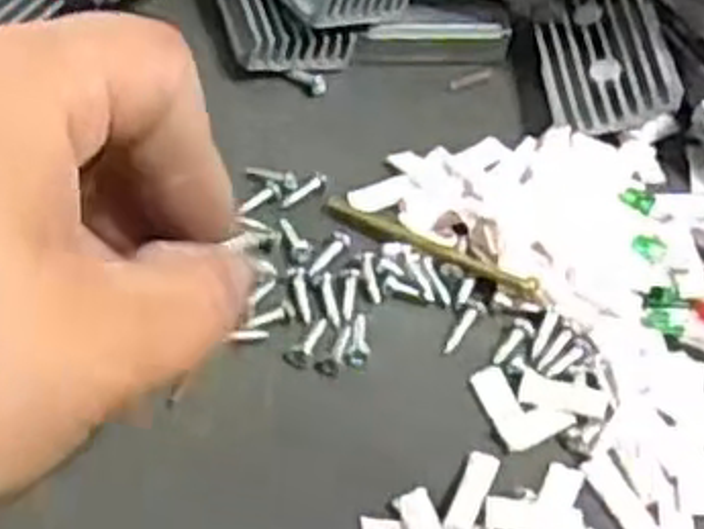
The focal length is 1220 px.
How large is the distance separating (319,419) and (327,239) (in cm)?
5.1

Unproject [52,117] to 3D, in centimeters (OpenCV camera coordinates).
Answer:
(-4.8, -2.3, 19.2)

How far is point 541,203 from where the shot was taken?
12.43 inches

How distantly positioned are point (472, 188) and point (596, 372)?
0.06 meters

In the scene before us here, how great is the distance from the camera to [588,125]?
33.4 cm

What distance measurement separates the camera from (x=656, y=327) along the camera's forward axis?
0.30 metres

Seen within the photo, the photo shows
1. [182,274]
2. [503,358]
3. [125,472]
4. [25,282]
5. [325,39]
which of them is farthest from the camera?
[325,39]

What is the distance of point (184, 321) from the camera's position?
8.21 inches

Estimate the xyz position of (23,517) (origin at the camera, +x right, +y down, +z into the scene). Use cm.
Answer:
(-6.9, 5.3, 25.4)

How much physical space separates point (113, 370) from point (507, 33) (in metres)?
0.19

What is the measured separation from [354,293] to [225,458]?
0.177 feet

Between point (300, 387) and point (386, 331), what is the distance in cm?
2.6

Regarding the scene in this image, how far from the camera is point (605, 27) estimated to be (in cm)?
34.5

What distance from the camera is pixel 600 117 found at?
337mm

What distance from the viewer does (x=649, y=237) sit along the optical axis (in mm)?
310

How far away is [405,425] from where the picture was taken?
0.921 ft

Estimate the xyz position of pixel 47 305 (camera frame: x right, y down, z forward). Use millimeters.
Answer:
(-48, 6, 188)

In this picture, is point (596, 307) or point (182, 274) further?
point (596, 307)

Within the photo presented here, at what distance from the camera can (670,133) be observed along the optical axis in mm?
338

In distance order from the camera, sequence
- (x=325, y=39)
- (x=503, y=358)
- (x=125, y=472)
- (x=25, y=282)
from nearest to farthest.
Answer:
(x=25, y=282), (x=125, y=472), (x=503, y=358), (x=325, y=39)

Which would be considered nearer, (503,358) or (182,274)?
(182,274)

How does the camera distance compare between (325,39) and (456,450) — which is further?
(325,39)

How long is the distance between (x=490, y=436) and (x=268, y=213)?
3.17 inches
